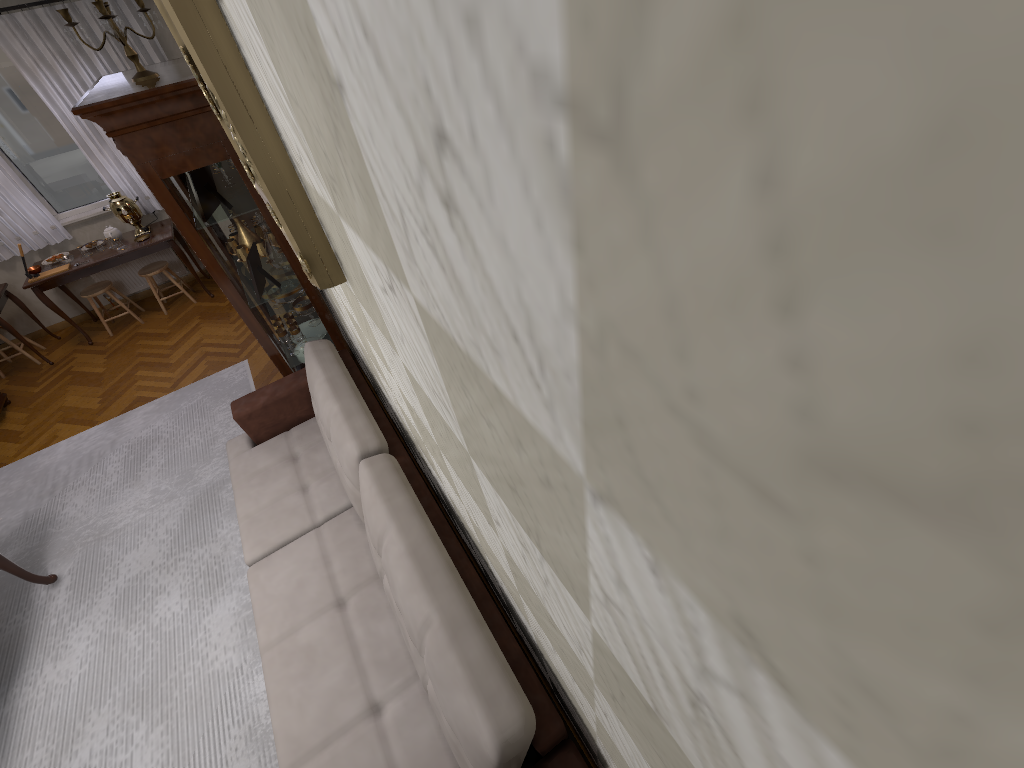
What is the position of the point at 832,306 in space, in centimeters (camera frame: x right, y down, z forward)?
(6.5, -1.6, 8.9)

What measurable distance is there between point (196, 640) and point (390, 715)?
1413mm

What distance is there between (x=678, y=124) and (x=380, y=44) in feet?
0.627

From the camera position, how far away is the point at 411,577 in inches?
54.92

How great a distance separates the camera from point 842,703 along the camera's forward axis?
0.149 meters

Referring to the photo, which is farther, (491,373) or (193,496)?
(193,496)

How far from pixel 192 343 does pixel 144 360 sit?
44.0 cm

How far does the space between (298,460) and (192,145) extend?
158.1 cm

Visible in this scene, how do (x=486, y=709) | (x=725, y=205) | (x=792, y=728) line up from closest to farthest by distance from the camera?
(x=725, y=205)
(x=792, y=728)
(x=486, y=709)

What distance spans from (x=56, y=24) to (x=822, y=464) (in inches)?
242.02

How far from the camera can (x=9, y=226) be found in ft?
13.792

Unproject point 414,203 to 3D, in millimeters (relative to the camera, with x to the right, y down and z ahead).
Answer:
(-65, -120, 292)

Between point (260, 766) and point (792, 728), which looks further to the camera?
point (260, 766)

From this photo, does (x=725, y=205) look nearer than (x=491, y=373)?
Yes

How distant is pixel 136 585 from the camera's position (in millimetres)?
2548

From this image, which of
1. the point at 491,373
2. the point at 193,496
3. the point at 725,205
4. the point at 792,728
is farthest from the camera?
the point at 193,496

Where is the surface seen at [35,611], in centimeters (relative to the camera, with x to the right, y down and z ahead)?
(-273.8, 130.7, 252.3)

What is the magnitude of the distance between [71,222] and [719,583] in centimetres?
646.0

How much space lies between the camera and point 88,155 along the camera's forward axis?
4.221m

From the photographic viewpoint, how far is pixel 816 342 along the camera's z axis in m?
0.095

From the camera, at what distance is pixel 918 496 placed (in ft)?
0.302

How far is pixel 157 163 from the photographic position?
1876 mm

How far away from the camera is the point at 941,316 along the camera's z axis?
74mm
